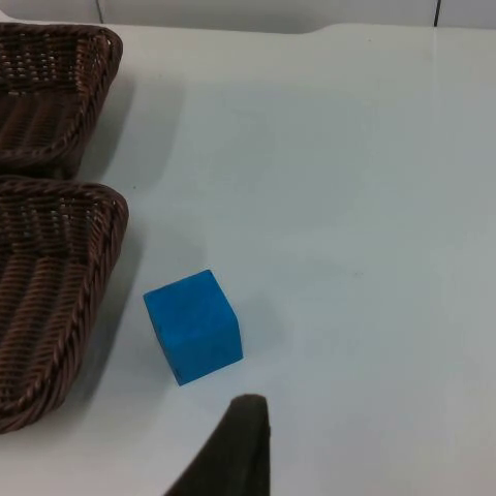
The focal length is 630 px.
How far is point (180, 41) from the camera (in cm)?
71.2
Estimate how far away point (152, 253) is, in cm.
51.2
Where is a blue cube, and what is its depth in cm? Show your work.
Location: (190, 312)
Endpoints: (176, 281), (214, 369)
Span in the image = sqrt((214 - 176)^2 + (369 - 281)^2) = 96 px
Physical span: about 6.7 cm
Distance = focal length * physical span / span in the image = 630 * 6.7 / 96 = 44.0 cm
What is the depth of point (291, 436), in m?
0.411
